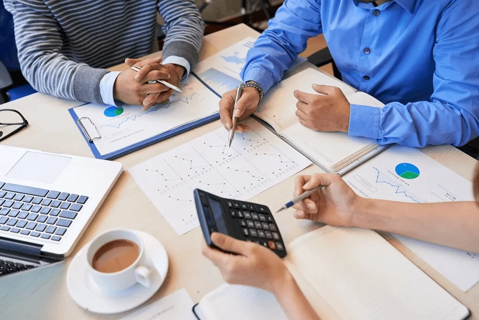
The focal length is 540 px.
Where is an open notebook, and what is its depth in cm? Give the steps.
Pixel: (312, 140)
Edges: (272, 89), (366, 159)
Apparent span = √((366 − 272)² + (159 − 89)²) = 117 px
True span ≈ 22.3 cm
Distance from the camera = focal length × true span ÷ apparent span = 540 × 22.3 ÷ 117 = 102.9 cm
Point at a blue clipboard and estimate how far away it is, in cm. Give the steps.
Pixel: (150, 139)
Edges: (90, 145), (219, 115)
Apparent span = √((219 − 90)² + (145 − 115)²) = 132 px
True span ≈ 25.2 cm
Distance from the camera = focal length × true span ÷ apparent span = 540 × 25.2 ÷ 132 = 103.1 cm
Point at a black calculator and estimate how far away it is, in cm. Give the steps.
Pixel: (238, 220)
Edges: (194, 201), (283, 241)
Apparent span = √((283 − 194)² + (241 − 201)²) = 98 px
True span ≈ 14.9 cm
Distance from the camera = focal length × true span ÷ apparent span = 540 × 14.9 ÷ 98 = 82.1 cm
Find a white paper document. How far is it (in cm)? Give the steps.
Pixel: (216, 171)
Edges: (144, 191), (296, 151)
Apparent span = √((296 − 144)² + (191 − 151)²) = 157 px
True span ≈ 28.1 cm
Distance from the camera = focal length × true span ÷ apparent span = 540 × 28.1 ÷ 157 = 96.6 cm
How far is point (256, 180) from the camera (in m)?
0.946
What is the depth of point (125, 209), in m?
0.906
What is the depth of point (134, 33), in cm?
134.8
